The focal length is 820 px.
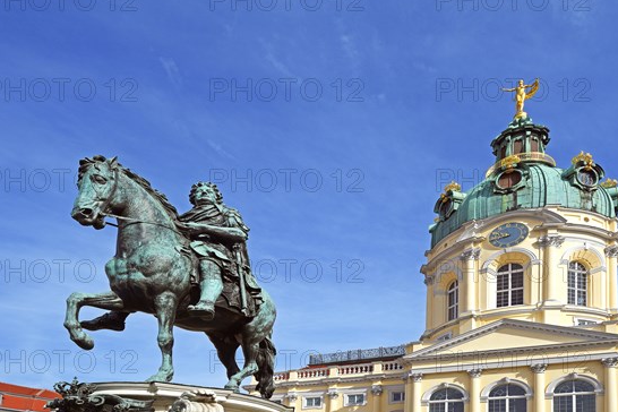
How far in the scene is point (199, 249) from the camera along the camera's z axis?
956 cm

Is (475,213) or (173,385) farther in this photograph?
(475,213)

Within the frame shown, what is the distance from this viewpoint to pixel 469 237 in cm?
5257

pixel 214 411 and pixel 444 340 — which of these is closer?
pixel 214 411

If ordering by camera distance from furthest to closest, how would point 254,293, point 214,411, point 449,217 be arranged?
point 449,217 → point 254,293 → point 214,411

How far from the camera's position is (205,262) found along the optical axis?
9.52 m

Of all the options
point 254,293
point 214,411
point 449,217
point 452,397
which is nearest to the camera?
point 214,411

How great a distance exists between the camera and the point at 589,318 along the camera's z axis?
1920 inches

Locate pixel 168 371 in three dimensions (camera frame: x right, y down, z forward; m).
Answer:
(-1.54, 1.81, 9.02)

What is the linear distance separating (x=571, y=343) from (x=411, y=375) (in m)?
9.93

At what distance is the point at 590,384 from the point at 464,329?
8941mm

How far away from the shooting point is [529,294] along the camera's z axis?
49878 mm

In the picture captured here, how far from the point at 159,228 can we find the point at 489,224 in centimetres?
4502

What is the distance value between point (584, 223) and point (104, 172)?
46001 millimetres

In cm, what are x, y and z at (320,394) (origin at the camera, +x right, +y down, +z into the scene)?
(81, 1277, 5569)

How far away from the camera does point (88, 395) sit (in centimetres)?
824

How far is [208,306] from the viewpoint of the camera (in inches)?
363

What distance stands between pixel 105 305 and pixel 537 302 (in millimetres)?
43268

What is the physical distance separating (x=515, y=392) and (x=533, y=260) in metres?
8.36

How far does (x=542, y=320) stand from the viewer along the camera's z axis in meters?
48.1

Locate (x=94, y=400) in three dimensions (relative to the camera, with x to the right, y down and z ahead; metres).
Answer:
(-2.13, 1.93, 8.19)

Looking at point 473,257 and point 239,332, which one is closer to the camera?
point 239,332

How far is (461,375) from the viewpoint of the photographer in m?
48.3
